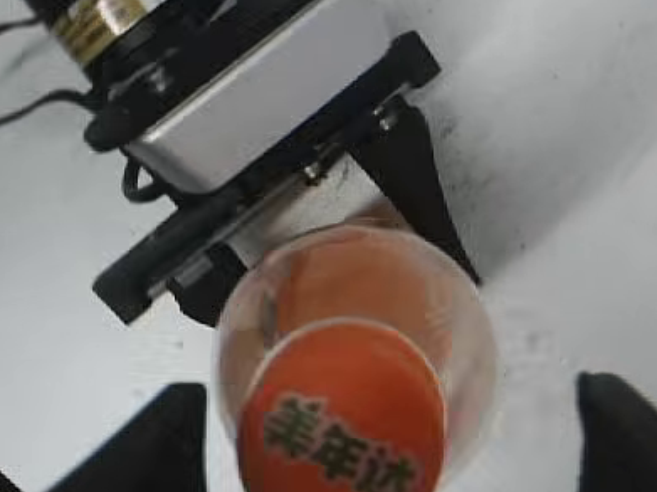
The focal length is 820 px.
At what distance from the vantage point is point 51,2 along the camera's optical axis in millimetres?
263

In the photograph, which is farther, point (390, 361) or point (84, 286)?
point (84, 286)

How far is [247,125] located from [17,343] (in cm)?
21.1

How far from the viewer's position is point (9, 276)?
0.367m

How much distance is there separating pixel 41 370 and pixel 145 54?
17.0 cm

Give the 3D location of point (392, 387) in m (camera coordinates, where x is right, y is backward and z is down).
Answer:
(0.008, -0.108, 0.019)

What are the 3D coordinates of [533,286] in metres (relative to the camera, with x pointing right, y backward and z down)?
(0.086, -0.341, 0.017)

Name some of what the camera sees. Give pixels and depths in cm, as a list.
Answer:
- orange cap [341, 435]: 10.5 cm

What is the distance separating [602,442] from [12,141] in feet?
1.042

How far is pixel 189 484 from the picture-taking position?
110 millimetres

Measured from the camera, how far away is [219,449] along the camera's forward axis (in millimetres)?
361

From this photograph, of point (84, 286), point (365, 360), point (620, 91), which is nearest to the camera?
point (365, 360)

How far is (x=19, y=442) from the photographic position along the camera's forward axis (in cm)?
37.1

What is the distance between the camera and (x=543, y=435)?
0.343m

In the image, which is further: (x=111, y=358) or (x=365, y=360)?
(x=111, y=358)

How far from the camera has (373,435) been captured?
4.15 inches

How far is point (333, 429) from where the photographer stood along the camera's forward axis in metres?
0.106

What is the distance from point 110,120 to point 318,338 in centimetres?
11.6
